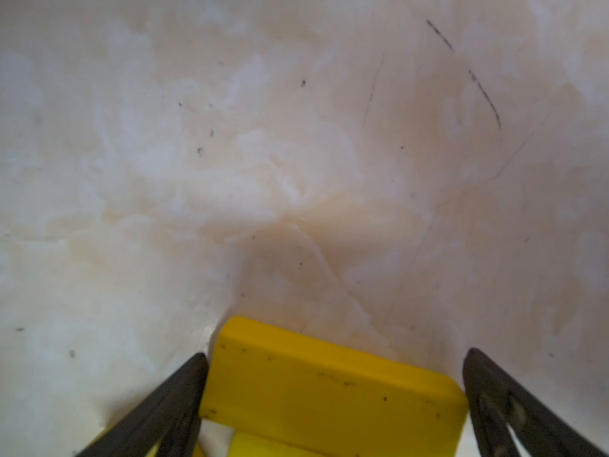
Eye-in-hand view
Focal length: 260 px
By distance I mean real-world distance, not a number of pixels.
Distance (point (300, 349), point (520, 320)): 9.2 centimeters
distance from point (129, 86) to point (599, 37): 19.1 centimeters
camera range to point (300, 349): 9.1 centimeters
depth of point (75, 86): 10.6 centimeters
